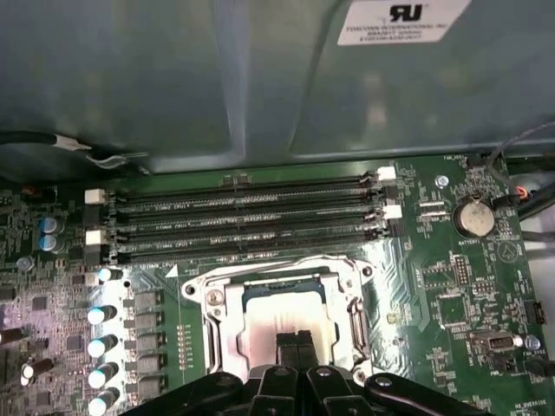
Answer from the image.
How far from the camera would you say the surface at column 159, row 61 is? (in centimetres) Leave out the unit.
9.9
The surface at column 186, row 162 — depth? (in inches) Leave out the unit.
7.2
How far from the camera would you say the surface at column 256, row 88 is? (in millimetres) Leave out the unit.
115
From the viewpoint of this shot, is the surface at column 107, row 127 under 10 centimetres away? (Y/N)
N
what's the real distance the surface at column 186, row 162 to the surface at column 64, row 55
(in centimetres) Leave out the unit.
9.4
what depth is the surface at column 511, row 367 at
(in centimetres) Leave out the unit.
17.9
